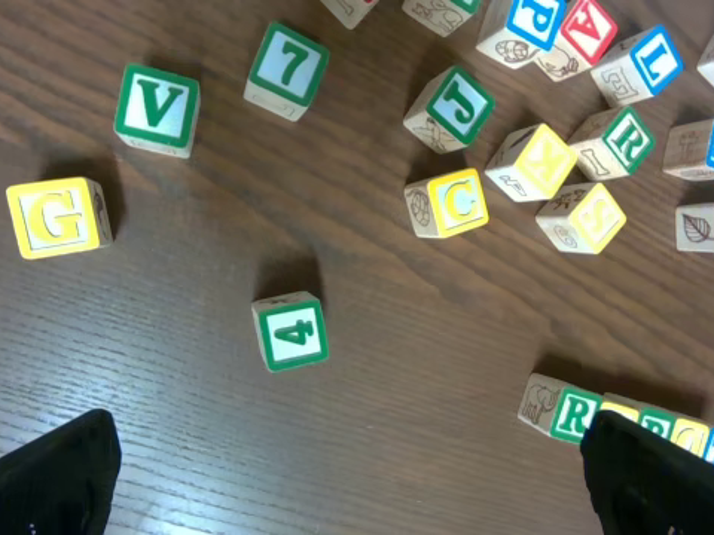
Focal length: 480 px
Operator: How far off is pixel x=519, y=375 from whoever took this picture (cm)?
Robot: About 30.3 cm.
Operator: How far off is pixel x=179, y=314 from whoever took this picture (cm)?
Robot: About 24.1 cm.
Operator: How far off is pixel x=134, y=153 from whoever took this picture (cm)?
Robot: About 23.0 cm.
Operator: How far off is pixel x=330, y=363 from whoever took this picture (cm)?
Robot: About 26.6 cm.
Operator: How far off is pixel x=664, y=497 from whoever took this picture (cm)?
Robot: About 7.4 cm.
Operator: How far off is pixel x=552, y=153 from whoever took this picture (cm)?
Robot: About 26.2 cm.
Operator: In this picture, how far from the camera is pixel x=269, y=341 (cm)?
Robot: About 22.5 cm.
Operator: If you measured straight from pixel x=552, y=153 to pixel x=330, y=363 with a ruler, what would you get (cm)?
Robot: About 16.6 cm.
